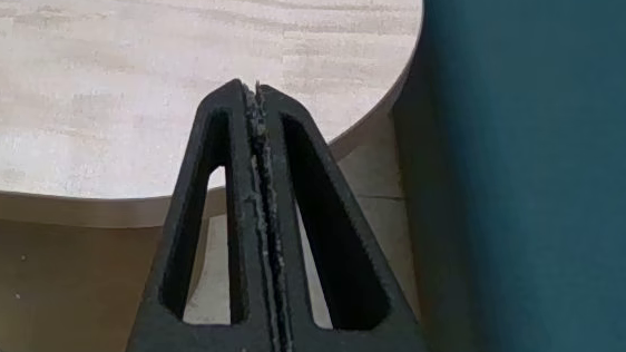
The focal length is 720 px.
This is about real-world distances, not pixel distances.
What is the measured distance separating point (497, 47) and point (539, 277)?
28.1 centimetres

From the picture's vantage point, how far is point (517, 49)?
0.83 meters

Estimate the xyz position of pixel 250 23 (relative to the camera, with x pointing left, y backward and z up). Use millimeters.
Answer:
(31, -340, 72)

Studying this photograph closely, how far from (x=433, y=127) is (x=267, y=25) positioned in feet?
1.75

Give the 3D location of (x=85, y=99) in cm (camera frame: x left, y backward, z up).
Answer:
(9.7, -29.4, 3.2)

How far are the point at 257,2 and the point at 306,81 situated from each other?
0.183 feet

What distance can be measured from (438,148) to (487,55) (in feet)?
0.37

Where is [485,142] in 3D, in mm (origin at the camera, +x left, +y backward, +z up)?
(-167, -761, 35)

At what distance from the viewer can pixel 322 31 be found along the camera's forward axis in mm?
342

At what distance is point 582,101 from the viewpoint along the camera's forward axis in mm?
793

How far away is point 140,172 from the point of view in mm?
282

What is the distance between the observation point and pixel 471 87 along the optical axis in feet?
2.64

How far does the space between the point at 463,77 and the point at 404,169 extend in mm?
216

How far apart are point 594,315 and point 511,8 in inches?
14.94

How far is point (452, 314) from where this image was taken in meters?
0.77

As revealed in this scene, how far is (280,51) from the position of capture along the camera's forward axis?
1.088 ft

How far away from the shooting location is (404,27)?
1.145 ft

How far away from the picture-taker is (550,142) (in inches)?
29.85
